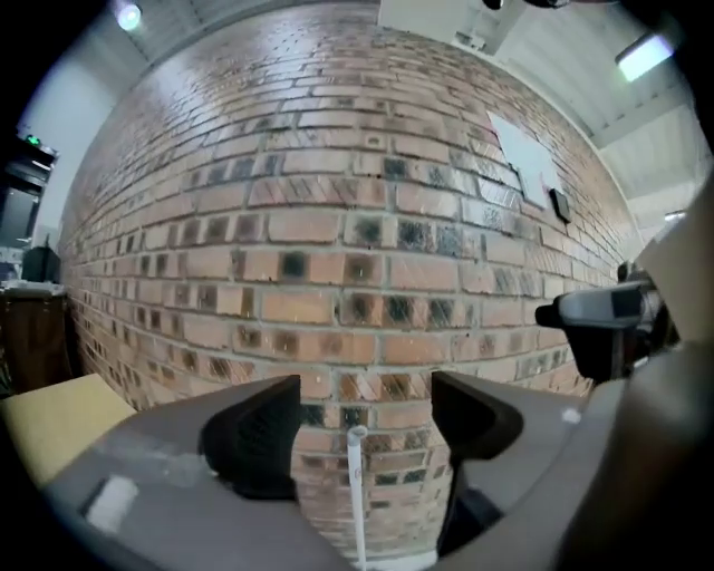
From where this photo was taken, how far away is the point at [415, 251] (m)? It's roughly 0.25m from the lens.
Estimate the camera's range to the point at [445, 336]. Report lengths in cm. Its depth is about 25cm.
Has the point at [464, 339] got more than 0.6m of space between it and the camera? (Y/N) N.
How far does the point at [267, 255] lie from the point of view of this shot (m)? 0.23m from the camera.
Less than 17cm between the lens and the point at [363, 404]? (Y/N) N.
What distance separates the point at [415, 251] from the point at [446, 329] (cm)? I get 13cm.
